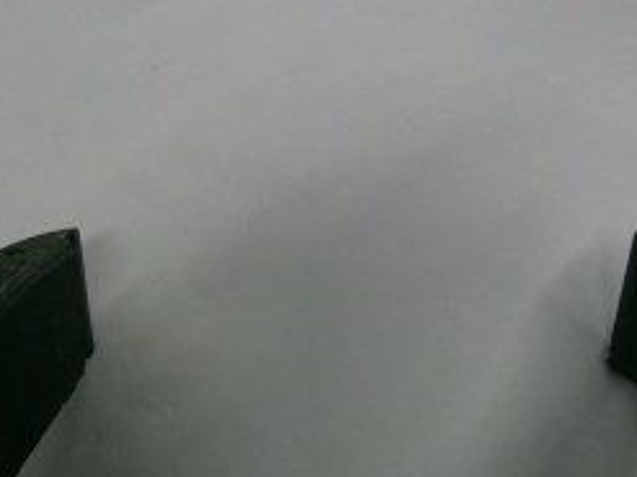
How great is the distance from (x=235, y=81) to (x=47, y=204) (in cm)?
4.9

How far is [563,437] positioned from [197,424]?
0.202ft

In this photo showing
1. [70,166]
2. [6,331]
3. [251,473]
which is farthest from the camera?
[70,166]

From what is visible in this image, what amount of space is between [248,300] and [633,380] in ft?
0.218

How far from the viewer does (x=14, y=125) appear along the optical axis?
12.0 cm

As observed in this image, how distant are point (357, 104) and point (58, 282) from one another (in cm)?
7.5

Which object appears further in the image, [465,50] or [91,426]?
[465,50]

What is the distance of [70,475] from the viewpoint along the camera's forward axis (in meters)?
0.091

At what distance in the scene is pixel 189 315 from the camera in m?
0.103

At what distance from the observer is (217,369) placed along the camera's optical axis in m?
0.099

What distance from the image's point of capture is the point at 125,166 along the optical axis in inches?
4.56

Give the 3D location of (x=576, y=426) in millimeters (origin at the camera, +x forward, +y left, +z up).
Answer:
(97, -43, -32)

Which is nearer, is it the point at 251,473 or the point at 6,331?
the point at 6,331

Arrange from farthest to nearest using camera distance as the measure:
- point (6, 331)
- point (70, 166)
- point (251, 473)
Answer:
point (70, 166), point (251, 473), point (6, 331)

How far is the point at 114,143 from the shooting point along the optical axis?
11.8cm

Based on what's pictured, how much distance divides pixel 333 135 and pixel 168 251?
0.140 ft

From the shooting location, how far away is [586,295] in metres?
0.106

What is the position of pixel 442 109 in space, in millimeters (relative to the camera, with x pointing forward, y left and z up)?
(124, -27, 29)

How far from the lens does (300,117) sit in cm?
12.2

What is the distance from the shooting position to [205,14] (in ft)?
0.443

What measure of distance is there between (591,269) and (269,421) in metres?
0.067

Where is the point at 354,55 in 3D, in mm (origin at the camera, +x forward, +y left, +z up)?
(130, -8, 43)
